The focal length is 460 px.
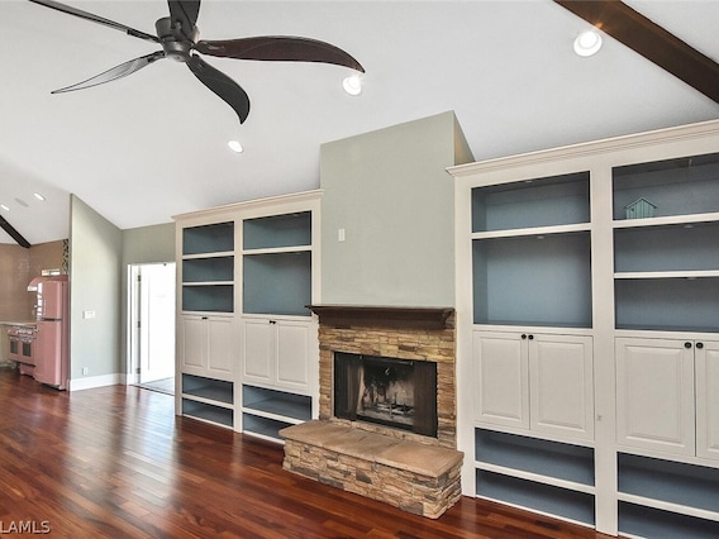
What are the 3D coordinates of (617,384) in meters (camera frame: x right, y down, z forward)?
(1.64, 0.73, 2.90)

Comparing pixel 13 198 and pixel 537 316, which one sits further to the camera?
pixel 13 198

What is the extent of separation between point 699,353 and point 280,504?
290 cm

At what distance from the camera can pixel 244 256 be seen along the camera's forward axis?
5.13m

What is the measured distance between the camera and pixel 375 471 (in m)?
3.36

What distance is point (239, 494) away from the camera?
349 centimetres

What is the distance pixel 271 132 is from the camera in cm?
431

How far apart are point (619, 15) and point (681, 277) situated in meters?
1.61

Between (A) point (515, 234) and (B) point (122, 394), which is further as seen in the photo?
(B) point (122, 394)

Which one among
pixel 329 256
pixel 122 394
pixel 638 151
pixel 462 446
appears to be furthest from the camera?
pixel 122 394

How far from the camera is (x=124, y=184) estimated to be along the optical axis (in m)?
6.17

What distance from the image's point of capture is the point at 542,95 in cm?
317

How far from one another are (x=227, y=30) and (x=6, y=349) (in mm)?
9036

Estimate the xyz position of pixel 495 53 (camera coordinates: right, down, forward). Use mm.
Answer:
(881, -1398, 2969)

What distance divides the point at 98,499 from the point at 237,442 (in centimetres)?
147

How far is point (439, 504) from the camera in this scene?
10.2 ft

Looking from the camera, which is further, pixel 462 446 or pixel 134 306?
pixel 134 306

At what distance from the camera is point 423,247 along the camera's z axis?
3.69 meters

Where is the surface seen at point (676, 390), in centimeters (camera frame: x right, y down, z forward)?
(190, 72, 273)

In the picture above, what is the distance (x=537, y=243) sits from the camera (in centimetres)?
370

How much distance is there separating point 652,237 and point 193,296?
494 cm

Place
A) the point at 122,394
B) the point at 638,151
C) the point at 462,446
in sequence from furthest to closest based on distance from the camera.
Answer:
the point at 122,394 → the point at 462,446 → the point at 638,151

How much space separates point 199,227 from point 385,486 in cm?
384
